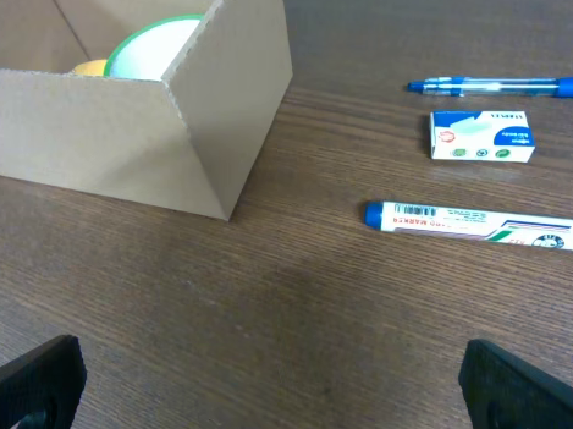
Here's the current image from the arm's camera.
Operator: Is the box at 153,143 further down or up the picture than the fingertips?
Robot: Up
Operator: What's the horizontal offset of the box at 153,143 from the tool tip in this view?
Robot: Left: 59 millimetres
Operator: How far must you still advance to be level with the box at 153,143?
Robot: 114 millimetres
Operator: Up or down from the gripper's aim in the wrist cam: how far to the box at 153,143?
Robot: Up: 21 millimetres
